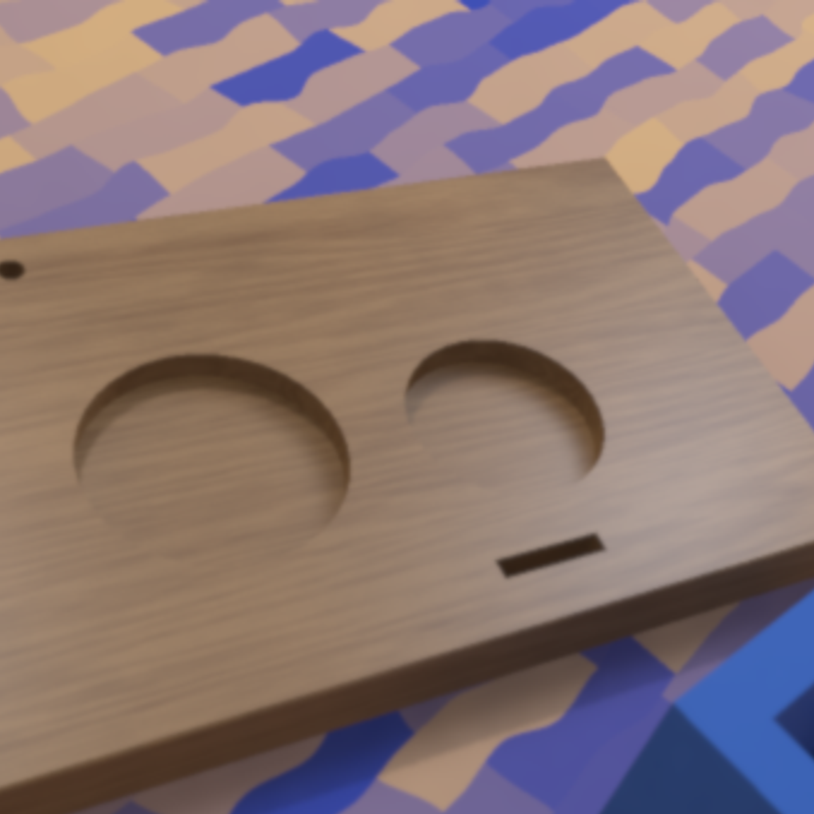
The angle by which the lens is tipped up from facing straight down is 43 deg.
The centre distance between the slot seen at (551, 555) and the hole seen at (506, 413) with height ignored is 3 centimetres.
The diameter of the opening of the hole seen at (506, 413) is 4 centimetres.
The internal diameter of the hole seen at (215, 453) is 5 centimetres.
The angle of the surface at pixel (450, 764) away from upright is 90 deg.
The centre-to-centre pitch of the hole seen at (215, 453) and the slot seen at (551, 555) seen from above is 6 centimetres.
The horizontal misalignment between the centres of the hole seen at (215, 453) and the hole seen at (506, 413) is 6 centimetres.
